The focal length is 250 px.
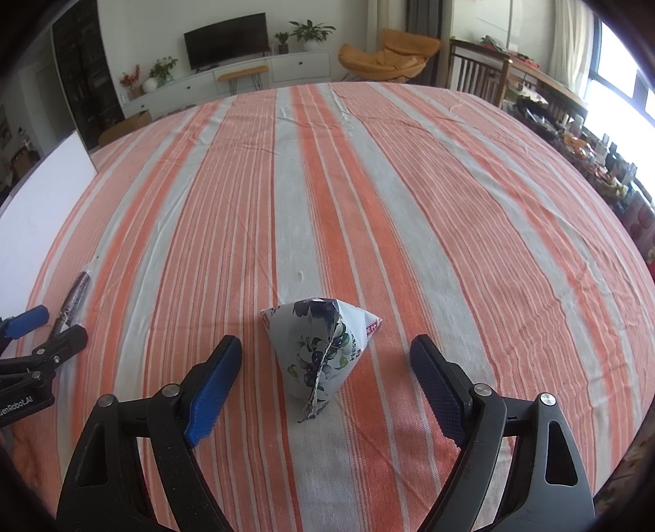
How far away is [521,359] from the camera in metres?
0.104

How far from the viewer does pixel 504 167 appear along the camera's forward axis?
221mm

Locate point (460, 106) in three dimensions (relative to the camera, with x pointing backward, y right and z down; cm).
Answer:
(-35.7, 26.4, -31.6)

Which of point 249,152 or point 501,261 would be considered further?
point 249,152

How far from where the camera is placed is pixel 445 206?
6.99 inches

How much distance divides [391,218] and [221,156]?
196 mm

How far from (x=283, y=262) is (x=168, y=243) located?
0.319 feet

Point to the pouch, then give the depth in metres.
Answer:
(324,348), 0.088 metres

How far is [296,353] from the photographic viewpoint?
94 millimetres

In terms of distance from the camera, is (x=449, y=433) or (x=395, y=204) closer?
(x=449, y=433)

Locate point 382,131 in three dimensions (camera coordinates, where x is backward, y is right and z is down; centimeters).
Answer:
(-25.8, 6.8, -16.2)

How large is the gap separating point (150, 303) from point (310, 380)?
4.68 inches

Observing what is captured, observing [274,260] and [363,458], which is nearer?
[363,458]

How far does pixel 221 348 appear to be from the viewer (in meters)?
0.099

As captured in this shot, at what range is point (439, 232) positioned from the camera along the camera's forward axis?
0.531 ft

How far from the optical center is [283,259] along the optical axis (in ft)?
0.501

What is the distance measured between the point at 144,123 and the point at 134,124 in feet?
0.424

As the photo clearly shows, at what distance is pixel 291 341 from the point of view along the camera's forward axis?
0.313ft
